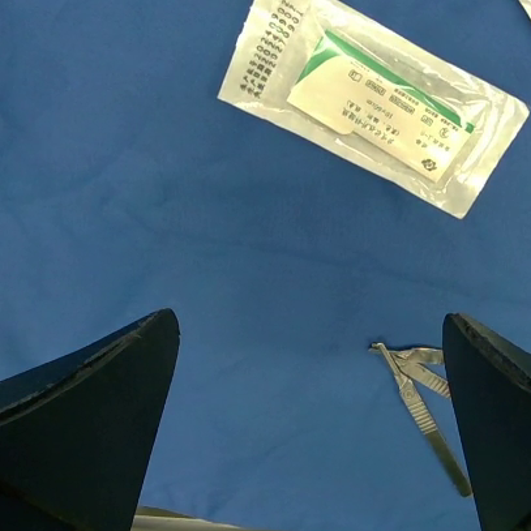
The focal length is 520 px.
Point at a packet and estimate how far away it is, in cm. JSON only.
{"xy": [318, 69], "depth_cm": 22.6}
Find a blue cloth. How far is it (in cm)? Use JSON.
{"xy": [115, 193], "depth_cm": 24.9}
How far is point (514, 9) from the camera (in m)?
0.221
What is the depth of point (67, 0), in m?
0.221
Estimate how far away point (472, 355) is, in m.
0.120
